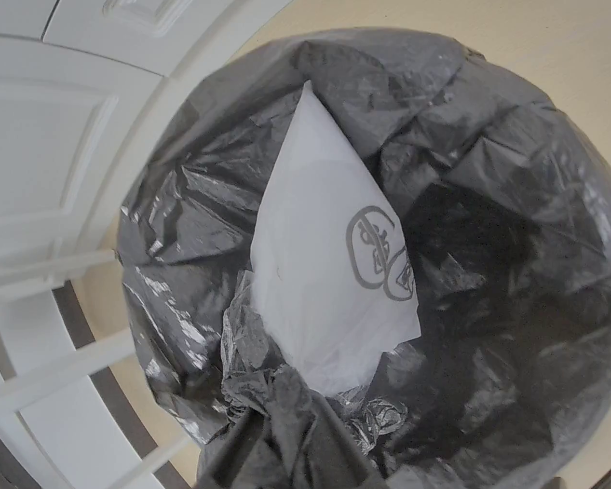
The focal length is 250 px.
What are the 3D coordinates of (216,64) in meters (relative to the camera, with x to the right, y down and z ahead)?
(-0.133, -0.285, 0.331)

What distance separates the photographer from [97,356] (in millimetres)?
231

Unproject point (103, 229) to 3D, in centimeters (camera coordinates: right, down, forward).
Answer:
(-53.5, -5.0, 54.3)

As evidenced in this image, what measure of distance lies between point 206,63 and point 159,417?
3.211ft

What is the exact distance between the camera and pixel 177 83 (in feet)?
1.046

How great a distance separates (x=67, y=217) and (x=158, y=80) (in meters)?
0.363

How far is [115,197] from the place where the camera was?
47.0 cm

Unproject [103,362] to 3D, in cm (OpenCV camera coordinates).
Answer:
(-25.7, 14.9, 23.7)

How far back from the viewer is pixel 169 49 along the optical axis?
0.253m

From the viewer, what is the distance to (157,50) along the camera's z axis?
24.4cm

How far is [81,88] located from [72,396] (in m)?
0.988

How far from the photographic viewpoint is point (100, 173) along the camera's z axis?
369 mm

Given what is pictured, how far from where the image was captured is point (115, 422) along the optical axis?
63.7 centimetres

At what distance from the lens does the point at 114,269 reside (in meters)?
0.585

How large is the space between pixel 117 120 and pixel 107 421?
1006 mm

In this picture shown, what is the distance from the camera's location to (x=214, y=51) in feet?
0.996

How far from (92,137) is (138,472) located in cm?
63.3
